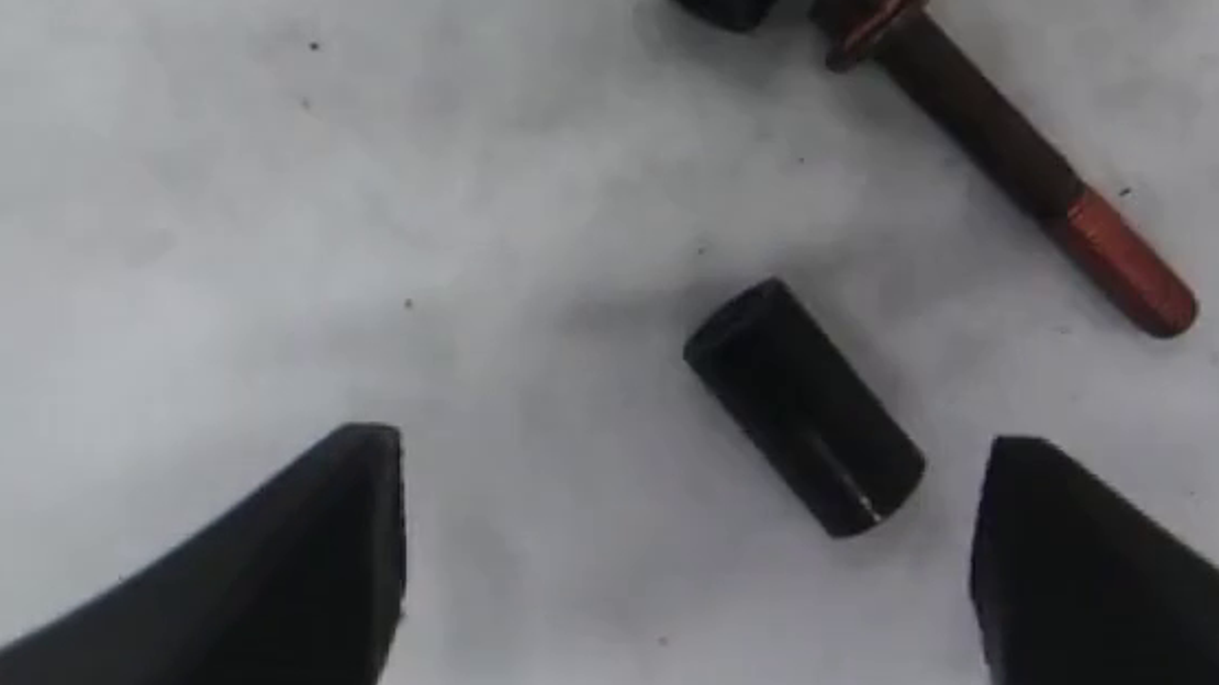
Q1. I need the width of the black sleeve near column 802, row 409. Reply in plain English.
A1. About 17mm across.

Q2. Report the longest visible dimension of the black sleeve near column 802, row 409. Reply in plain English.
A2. Somewhere around 37mm.

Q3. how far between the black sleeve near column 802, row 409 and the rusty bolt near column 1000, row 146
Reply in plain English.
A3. Close to 50mm.

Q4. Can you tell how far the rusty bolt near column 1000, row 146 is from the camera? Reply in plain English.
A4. Maybe 162mm.

